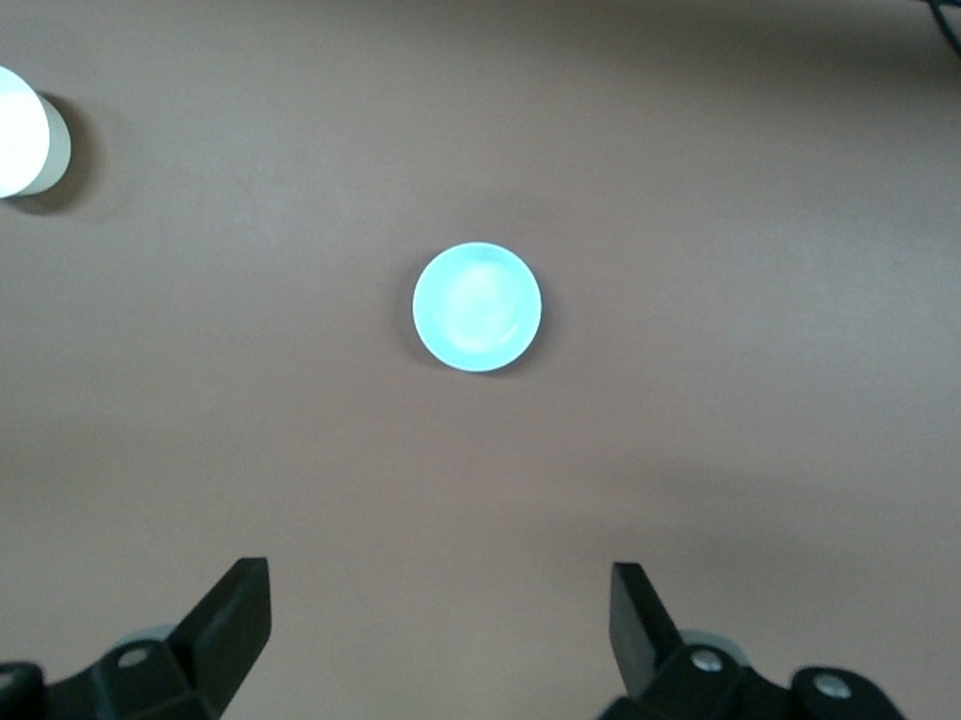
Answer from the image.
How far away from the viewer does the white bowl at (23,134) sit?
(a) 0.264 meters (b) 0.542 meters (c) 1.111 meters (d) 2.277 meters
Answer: b
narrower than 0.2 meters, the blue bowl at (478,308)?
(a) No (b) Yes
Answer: b
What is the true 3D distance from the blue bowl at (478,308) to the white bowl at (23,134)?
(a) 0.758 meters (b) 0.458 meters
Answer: b
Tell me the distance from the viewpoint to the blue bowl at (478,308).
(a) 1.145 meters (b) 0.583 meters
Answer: b
